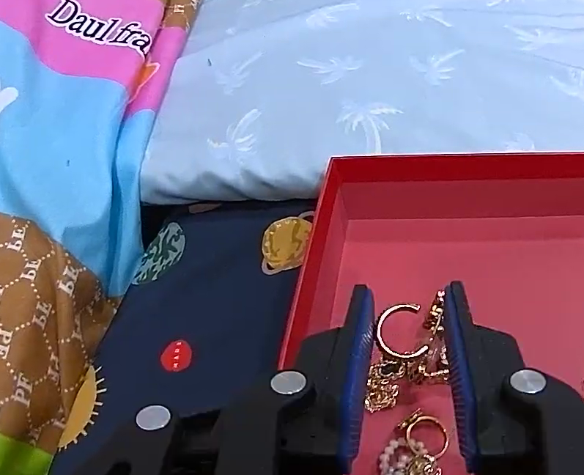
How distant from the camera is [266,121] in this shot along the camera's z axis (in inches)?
11.67

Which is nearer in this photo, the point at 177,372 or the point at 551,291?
the point at 551,291

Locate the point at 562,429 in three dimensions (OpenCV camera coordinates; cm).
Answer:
(4.2, 3.4, 6.0)

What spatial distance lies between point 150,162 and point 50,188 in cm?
7.6

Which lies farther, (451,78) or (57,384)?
(451,78)

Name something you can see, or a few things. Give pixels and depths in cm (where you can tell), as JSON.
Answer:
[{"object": "gold open ring", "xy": [403, 332]}, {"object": "jewelry-strewn red tray", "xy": [524, 173], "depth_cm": 21.4}]

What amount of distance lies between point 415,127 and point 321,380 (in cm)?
20.8

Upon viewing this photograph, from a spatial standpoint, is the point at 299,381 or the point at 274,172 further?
the point at 274,172

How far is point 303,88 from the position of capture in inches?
12.23

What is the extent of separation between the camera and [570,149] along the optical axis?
0.720 ft

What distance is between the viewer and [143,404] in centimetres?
23.2

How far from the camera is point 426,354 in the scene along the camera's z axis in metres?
0.20

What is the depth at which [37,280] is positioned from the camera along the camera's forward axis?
0.26m

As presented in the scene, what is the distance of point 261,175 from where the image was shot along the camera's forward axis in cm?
27.2

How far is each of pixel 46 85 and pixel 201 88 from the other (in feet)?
0.45

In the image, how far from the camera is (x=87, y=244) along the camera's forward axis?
0.883 ft

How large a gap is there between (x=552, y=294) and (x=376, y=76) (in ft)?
0.63

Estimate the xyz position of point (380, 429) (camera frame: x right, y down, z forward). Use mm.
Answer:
(35, 88, 189)
